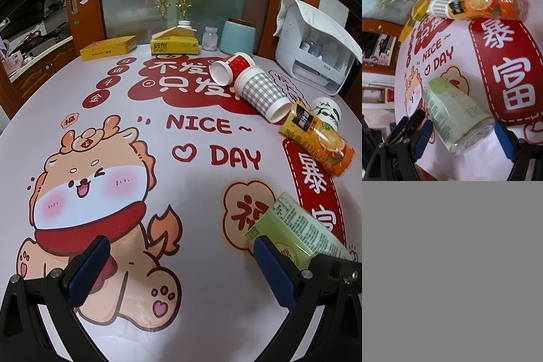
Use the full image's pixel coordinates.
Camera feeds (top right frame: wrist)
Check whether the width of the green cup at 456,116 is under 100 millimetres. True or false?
True

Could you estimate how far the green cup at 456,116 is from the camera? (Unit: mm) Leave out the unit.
99

